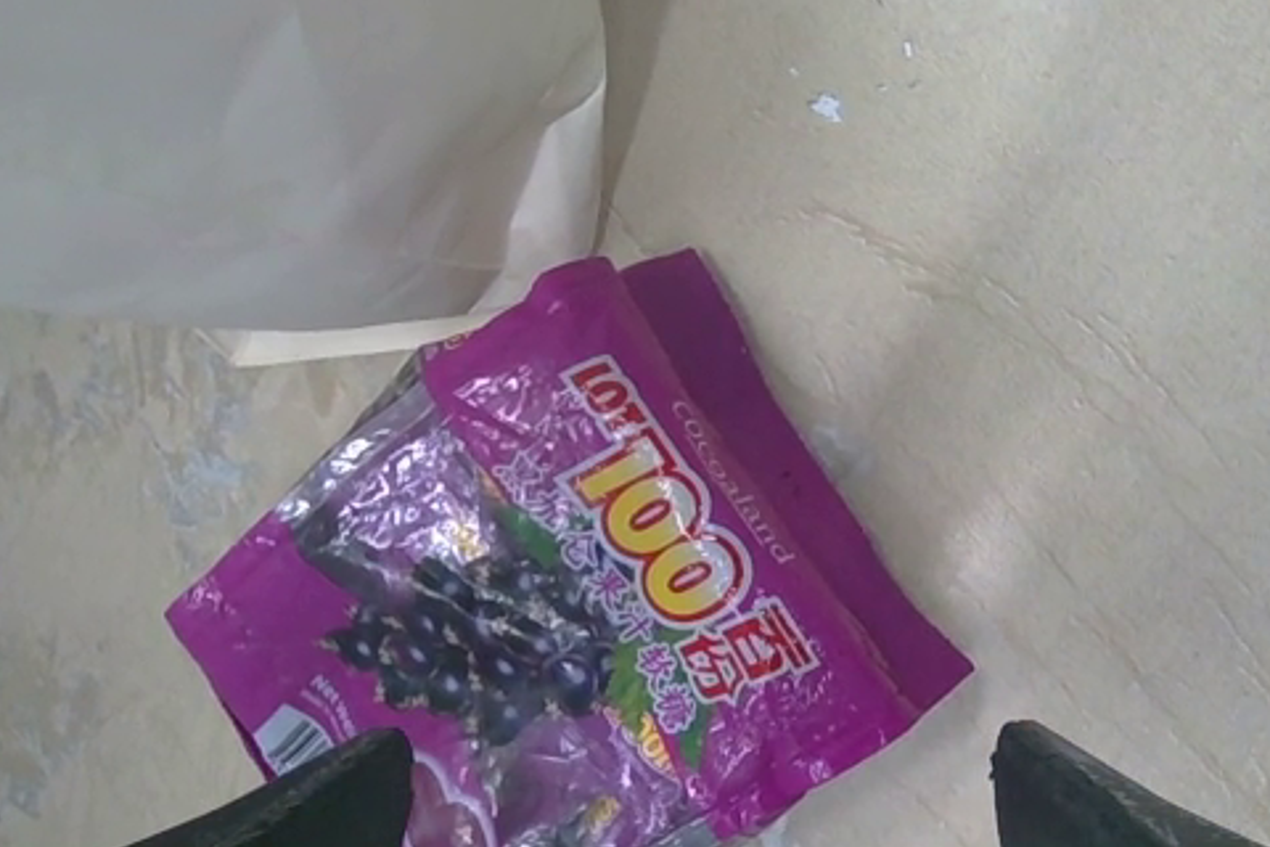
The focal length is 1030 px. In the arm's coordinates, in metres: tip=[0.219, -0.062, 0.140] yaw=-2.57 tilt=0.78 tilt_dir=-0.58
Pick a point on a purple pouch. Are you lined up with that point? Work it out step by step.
Purple pouch: at (559, 567)
Going straight down, the gripper lands at: (852, 646)
Offset right in the image ≈ -0.066 m
Offset up in the image ≈ 0.015 m
Image right, in the arm's axes = (cos(yaw), sin(yaw)) = (cos(-2.57), sin(-2.57)) = (-0.841, -0.541)
Image up, in the arm's axes = (-sin(yaw), cos(yaw)) = (0.541, -0.841)
Move = offset right × image right + offset up × image up = -0.066 × (-0.841, -0.541) + 0.015 × (0.541, -0.841) = (0.064, 0.023) m
Goal = tip + move = (0.219, -0.062) + (0.064, 0.023) = (0.283, -0.039) m
Distance to move = √(0.064² + 0.023²) = 0.068 m
Lined up (within 0.02 m)? 0.068 ≥ 0.02, so no
